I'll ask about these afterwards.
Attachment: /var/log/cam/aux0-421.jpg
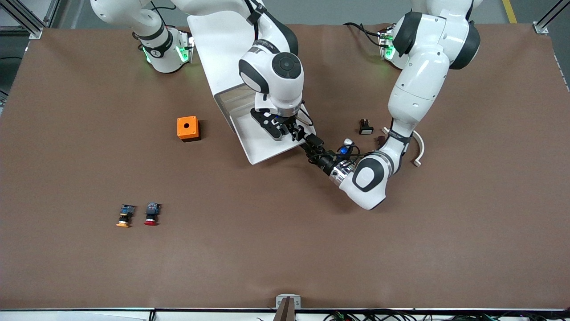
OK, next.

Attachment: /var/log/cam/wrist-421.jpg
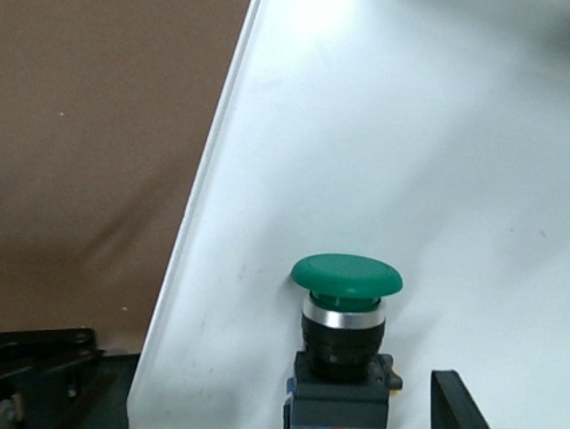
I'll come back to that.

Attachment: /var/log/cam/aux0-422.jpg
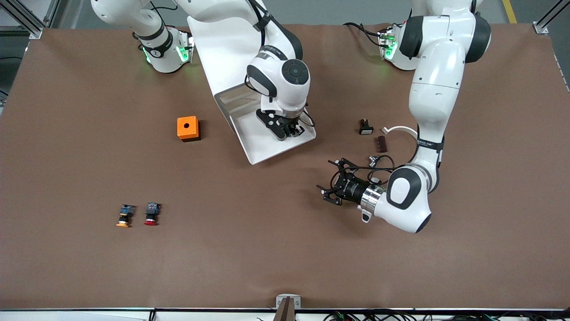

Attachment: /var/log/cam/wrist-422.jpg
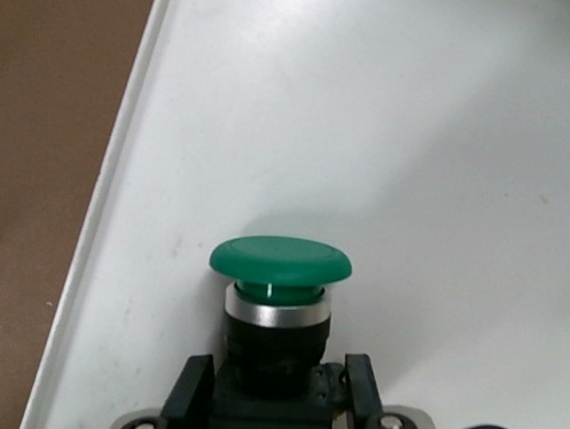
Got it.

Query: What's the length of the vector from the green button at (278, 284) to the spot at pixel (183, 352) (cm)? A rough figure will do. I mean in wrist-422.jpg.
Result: 6 centimeters
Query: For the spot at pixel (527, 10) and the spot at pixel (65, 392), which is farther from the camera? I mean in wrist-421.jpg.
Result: the spot at pixel (65, 392)
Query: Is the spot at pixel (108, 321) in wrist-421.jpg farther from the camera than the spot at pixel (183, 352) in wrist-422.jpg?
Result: yes
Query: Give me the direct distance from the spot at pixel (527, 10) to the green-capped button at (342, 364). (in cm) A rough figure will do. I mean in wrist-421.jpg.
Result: 15 centimeters
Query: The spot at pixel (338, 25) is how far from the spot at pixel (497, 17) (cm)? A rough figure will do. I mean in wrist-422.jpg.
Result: 6 centimeters
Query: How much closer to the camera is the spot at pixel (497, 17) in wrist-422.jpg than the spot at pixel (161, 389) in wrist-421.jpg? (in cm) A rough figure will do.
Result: 4 centimeters
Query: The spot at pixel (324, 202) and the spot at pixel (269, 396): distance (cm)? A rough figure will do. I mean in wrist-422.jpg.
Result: 7 centimeters
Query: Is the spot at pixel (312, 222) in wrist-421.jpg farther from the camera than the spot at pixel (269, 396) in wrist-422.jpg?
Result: yes
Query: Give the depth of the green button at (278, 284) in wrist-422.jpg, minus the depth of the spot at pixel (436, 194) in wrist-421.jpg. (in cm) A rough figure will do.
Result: -7 centimeters
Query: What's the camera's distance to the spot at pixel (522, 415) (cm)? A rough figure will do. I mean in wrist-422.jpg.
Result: 18 centimeters
